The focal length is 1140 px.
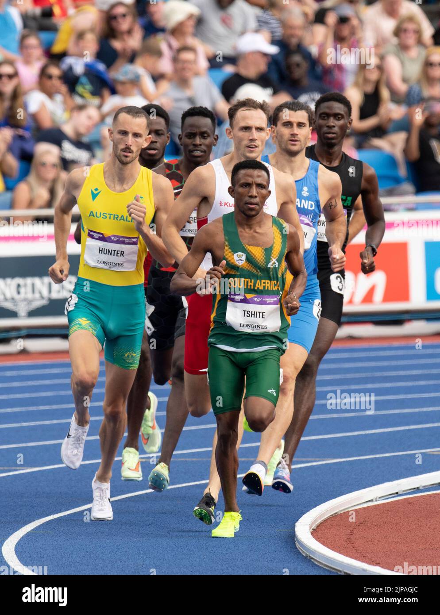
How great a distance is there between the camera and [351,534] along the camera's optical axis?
6660 mm

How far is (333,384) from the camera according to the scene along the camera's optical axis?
13625mm

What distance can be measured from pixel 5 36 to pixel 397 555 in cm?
1339

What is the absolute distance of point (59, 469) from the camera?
9.30m

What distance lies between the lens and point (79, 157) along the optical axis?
16062mm

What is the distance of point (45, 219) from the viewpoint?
1554 centimetres

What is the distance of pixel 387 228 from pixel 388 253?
37 centimetres

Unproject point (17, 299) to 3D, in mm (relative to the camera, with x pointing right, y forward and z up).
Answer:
(-2757, 15578, 111)

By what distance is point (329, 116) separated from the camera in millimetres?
8758

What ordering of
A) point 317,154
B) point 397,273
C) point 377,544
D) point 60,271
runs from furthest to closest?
point 397,273 > point 317,154 > point 60,271 > point 377,544

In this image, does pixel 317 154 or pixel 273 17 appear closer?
pixel 317 154

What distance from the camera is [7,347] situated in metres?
16.0

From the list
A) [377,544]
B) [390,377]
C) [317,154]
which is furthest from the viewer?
[390,377]

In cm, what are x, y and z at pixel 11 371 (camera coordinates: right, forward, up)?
(-269, 1477, -83)

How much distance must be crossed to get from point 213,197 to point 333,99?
1.94 meters

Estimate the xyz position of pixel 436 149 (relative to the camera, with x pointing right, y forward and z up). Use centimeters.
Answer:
(344, 1822, 251)

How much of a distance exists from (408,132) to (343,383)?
6.42 metres

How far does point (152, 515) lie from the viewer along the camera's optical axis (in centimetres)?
755

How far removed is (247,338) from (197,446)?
3.56m

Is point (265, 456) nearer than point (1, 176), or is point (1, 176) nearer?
point (265, 456)

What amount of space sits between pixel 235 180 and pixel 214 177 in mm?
591

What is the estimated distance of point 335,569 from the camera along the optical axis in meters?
5.78

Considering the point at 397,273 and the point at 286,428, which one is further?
the point at 397,273
